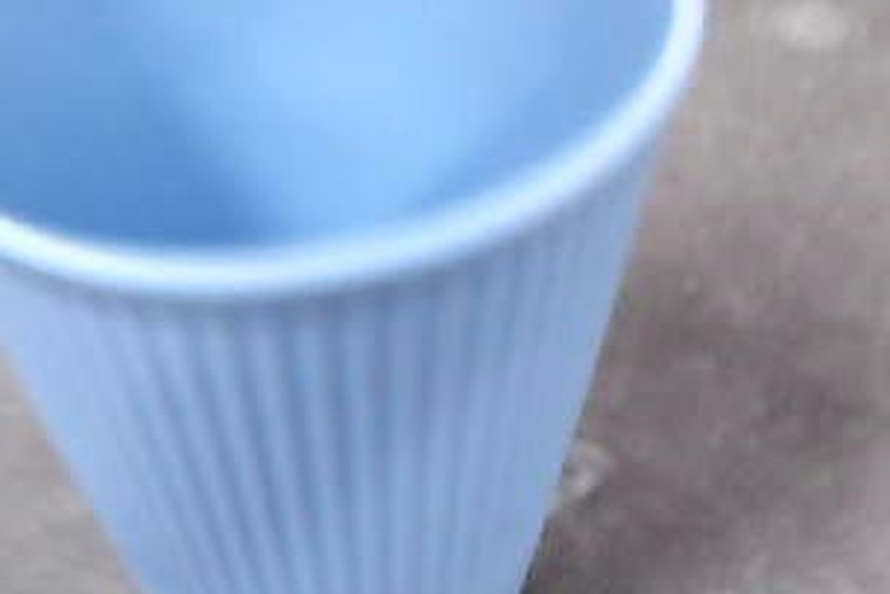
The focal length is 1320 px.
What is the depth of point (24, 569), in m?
0.223
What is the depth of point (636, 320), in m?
0.242
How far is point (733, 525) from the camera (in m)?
0.211
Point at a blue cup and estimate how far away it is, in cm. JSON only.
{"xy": [270, 103], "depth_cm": 18.0}
